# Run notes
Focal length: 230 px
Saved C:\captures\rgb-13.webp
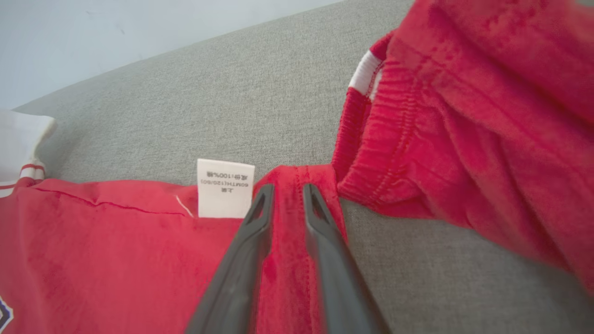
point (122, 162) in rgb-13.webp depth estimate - 18.1 cm
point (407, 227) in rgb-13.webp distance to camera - 10.0 cm
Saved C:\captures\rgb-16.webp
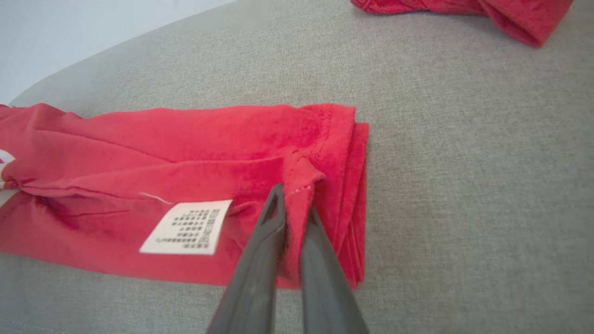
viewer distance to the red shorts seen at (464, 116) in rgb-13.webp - 6.6 cm
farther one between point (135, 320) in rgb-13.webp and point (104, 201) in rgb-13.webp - point (104, 201) in rgb-13.webp
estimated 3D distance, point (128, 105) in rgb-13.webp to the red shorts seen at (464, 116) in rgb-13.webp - 27.9 cm
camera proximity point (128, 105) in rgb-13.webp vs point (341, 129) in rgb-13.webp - point (341, 129) in rgb-13.webp
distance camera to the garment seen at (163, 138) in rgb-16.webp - 16.9 cm
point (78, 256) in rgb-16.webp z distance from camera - 15.2 cm
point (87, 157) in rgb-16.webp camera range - 18.2 cm
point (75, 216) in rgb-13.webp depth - 15.0 cm
